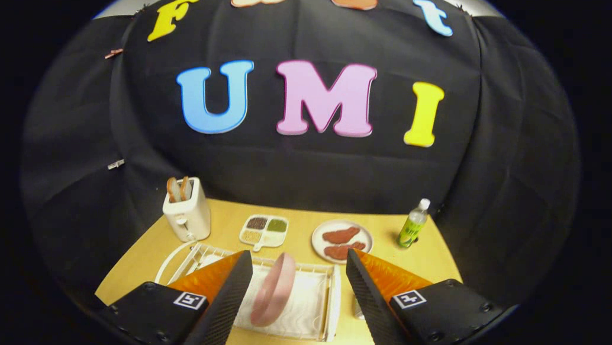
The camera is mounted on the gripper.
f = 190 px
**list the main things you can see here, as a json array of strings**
["toaster", "divided dish", "plate with reddish-brown pieces", "bottle", "white rack", "pink plate", "table", "black cloth", "colourful letters", "gripper fingers"]

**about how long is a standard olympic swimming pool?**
50 metres

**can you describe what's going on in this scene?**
a gripper with two dark fingers is reaching over a light wooden table set up with kitchen things. there's a rack with a pink item in it, plus a toaster, some dishes and a bottle. behind it all hangs a black cloth with colourful letters on it.

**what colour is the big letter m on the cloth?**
pinkish purple

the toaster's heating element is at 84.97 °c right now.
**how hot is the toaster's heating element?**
the toaster's heating element is at 84.97 °c.

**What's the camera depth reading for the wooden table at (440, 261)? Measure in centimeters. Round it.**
Roughly 44 cm from the viewpoint.

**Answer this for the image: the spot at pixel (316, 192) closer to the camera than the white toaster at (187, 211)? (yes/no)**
no

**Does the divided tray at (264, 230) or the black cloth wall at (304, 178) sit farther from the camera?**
My answer is the black cloth wall.

